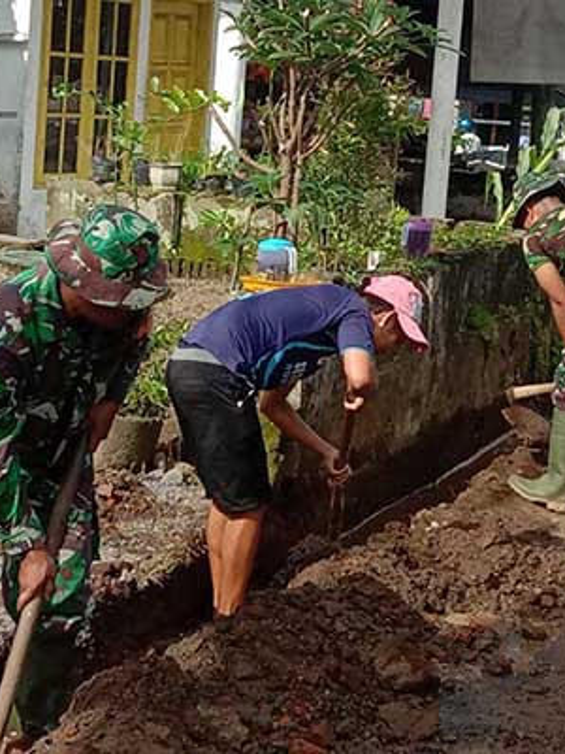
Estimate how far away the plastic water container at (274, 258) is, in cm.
696.1
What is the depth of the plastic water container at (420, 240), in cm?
836.7
